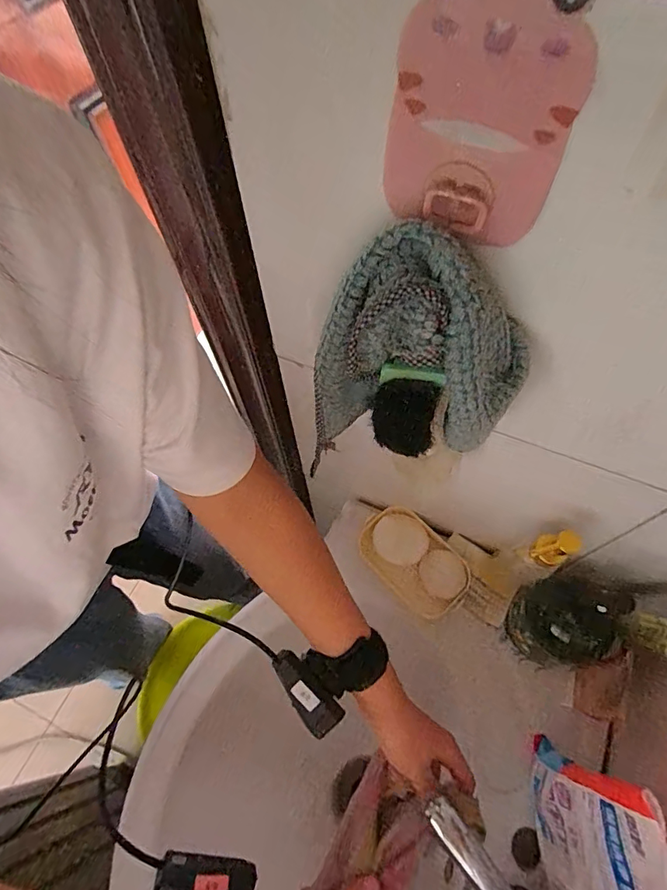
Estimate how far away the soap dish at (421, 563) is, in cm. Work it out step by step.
Edges: (368, 518), (457, 606)
Actual size ≈ 15.1 cm
Size in pixels = √((457 - 368)² + (606 - 518)²) = 125 px
Focal length ≈ 450 px
Depth = focal length · actual size / size in pixels = 450 · 15.1 / 125 = 54.4 cm
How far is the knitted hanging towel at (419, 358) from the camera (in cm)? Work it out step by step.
Edges: (419, 219), (419, 457)
Actual size ≈ 14.2 cm
Size in pixels = 457 - 219 = 238 px
Depth = focal length · actual size / size in pixels = 450 · 14.2 / 238 = 26.8 cm
